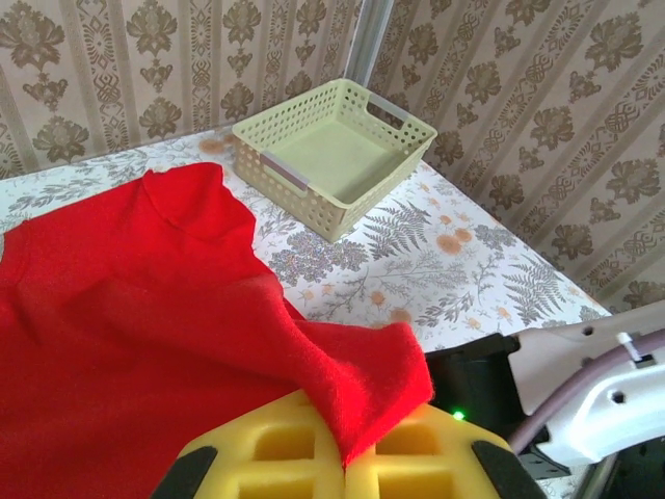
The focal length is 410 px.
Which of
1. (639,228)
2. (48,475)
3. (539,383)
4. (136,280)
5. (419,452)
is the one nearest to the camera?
(419,452)

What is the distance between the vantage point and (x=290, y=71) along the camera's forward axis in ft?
2.462

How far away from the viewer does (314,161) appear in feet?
2.233

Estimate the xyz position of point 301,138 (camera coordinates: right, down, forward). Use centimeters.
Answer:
(-6.0, -19.6, 71.3)

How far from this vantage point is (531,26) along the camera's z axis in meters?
0.603

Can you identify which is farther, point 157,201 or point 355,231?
point 355,231

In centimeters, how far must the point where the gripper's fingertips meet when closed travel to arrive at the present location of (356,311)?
42.1

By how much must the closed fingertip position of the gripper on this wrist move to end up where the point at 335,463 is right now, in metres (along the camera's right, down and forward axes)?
(-0.002, -0.003, -0.034)

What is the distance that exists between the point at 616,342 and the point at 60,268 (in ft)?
1.620

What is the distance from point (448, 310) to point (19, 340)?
1.578 ft

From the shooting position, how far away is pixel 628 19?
520 millimetres

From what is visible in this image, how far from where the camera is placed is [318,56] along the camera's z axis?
0.774m

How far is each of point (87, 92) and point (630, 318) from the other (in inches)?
24.73

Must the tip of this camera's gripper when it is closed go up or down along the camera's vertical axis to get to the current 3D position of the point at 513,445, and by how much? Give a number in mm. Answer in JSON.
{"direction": "down", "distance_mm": 59}

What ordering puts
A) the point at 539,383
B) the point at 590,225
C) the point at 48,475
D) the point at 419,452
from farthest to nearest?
the point at 590,225 → the point at 48,475 → the point at 539,383 → the point at 419,452

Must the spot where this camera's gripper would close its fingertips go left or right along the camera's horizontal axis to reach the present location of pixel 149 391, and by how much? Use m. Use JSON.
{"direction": "left", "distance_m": 0.164}

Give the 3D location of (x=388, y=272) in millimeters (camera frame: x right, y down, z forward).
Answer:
(73, 32, 567)

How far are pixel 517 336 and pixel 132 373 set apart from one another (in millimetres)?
323

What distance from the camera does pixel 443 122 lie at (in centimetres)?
77.5

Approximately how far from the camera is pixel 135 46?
533 mm

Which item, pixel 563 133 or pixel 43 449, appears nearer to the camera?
pixel 43 449

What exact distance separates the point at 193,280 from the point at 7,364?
0.181m

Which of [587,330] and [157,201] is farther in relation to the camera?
[157,201]

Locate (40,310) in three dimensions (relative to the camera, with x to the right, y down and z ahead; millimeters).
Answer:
(-287, 58, 388)

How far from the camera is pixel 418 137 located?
707 millimetres

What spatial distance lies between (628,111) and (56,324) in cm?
74.5

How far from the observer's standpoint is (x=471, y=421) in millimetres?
219
